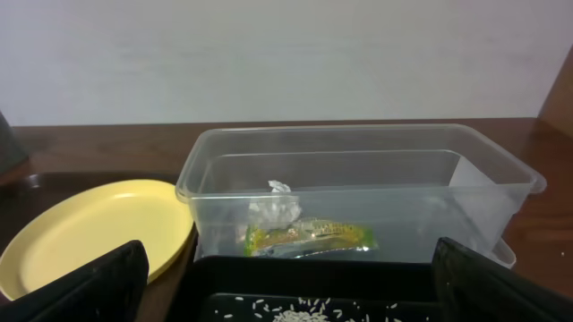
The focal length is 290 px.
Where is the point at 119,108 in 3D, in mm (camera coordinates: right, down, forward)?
(-346, -108, 609)

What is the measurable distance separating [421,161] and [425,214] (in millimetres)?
122

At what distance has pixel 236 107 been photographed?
2.004ft

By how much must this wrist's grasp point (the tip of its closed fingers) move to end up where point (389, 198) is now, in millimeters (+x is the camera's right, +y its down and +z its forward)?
(90, -2, 153)

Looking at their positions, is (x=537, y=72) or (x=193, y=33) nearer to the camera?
(x=193, y=33)

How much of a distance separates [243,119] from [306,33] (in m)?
0.21

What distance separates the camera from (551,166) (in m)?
0.45

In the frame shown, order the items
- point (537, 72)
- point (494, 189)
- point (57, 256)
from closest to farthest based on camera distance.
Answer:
point (494, 189) < point (57, 256) < point (537, 72)

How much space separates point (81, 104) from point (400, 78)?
659 mm

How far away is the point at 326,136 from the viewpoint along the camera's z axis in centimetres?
34.5

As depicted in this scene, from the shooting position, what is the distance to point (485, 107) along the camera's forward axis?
61.7cm

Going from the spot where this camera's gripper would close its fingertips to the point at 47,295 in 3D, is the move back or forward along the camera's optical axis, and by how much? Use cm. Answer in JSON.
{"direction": "back", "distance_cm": 3.7}

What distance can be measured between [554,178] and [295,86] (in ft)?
1.46

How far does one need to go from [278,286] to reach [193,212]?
102 mm

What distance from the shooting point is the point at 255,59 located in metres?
0.56

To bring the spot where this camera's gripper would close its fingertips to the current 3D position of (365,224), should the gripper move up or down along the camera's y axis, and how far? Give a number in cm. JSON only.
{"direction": "down", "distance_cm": 2.6}

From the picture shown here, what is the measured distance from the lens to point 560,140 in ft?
1.73

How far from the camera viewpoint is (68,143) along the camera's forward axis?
0.55 meters

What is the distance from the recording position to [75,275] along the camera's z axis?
0.07 meters

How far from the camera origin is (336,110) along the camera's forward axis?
61.7 cm

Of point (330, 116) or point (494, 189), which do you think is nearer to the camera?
point (494, 189)

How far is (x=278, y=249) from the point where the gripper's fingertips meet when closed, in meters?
0.19

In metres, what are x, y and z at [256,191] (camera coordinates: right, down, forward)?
(-0.035, 0.041, 0.375)

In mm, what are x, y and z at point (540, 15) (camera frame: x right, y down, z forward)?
(467, -263, 525)

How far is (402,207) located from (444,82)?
17.59 inches

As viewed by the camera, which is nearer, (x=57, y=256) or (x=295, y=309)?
(x=295, y=309)

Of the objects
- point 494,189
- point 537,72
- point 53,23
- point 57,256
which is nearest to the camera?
point 494,189
